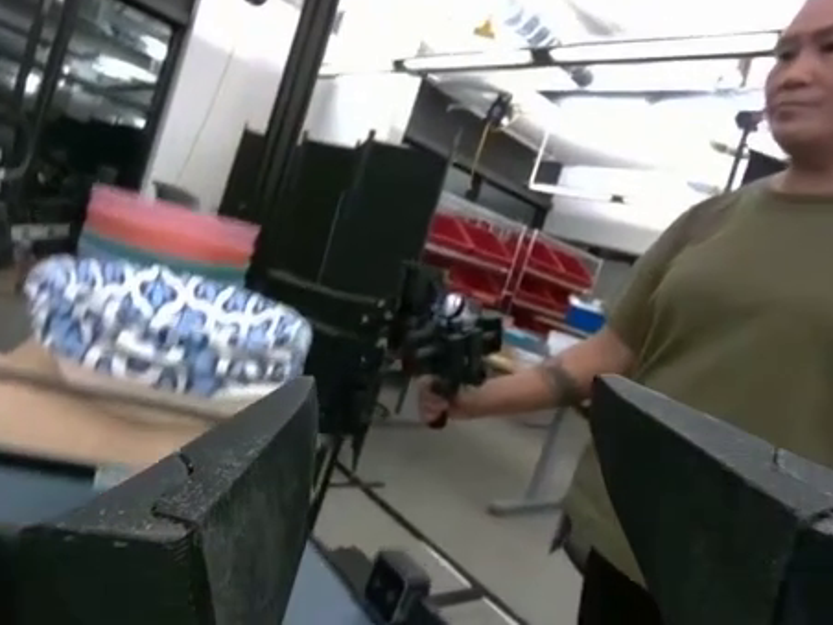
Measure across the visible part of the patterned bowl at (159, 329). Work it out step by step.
Physical size ≈ 16.8 cm
Edge pixels: (26, 298), (303, 359)
Size in pixels = sqrt((303 - 26)^2 + (359 - 298)^2) = 284 px
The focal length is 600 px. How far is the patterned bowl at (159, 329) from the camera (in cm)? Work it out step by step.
Depth = focal length * physical size / size in pixels = 600 * 16.8 / 284 = 35.5 cm
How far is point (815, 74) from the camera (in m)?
0.67
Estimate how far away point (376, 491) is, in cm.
352.7
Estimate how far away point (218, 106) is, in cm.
393.1
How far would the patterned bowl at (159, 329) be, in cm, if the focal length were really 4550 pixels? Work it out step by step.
Depth = focal length * physical size / size in pixels = 4550 * 16.8 / 284 = 269.2 cm
